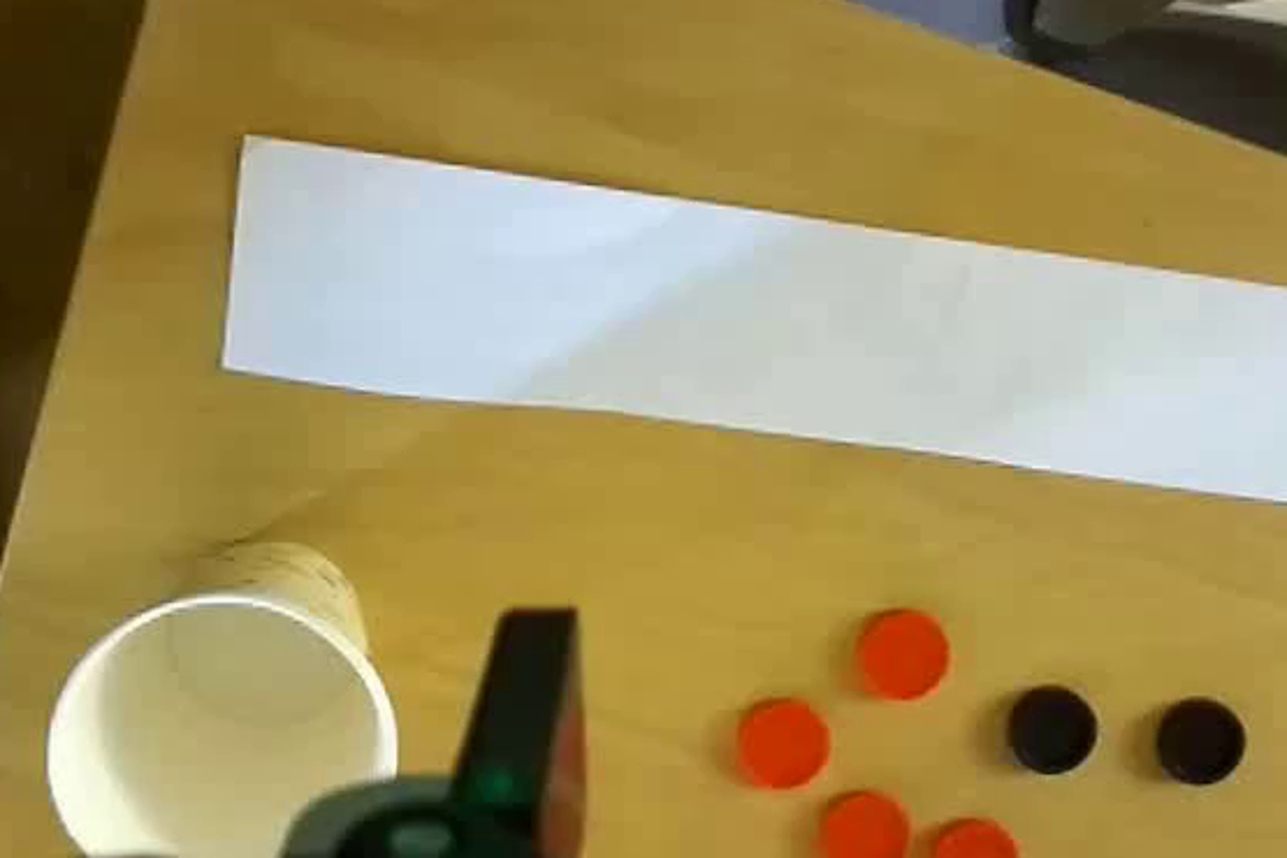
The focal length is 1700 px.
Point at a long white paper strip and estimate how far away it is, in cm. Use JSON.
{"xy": [1088, 360], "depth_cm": 57.9}
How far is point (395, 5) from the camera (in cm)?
53.4
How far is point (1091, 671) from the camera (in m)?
0.601
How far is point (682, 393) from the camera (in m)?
0.566
